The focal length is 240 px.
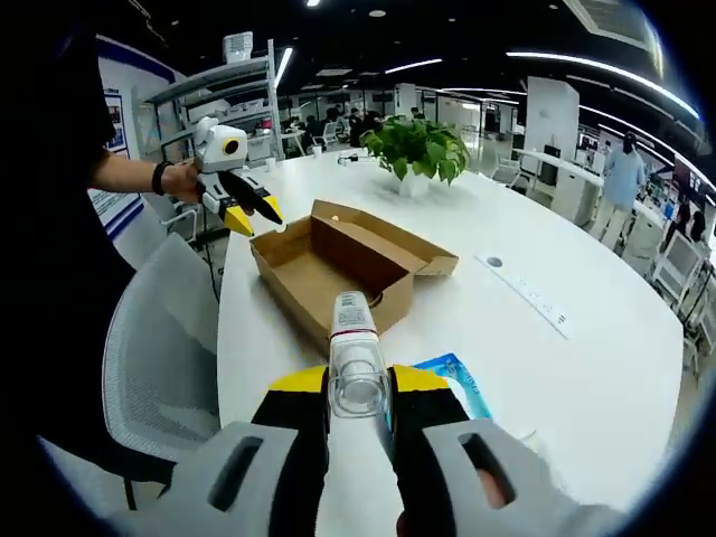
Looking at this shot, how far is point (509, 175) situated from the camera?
2.357 metres

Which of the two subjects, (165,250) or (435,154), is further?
(435,154)

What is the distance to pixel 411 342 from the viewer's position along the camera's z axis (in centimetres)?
33.8

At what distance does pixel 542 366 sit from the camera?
0.262 m

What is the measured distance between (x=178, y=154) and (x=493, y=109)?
670.3 centimetres

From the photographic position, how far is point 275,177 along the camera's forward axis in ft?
3.964

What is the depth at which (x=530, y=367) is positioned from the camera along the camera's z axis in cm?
26.6

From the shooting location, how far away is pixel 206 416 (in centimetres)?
23.5

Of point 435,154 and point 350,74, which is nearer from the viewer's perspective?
point 435,154

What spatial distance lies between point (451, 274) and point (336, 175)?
85.3cm

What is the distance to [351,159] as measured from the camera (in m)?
1.349

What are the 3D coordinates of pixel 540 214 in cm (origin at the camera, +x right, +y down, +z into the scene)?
(69.7, -19.3, 69.4)

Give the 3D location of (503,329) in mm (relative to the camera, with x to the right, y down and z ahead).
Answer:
(244, 110, 334)

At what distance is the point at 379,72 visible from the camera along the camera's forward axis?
4.606 m

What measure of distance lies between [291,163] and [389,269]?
1419 millimetres

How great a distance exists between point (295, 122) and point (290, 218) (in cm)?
569.6

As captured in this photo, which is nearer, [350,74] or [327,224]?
[327,224]
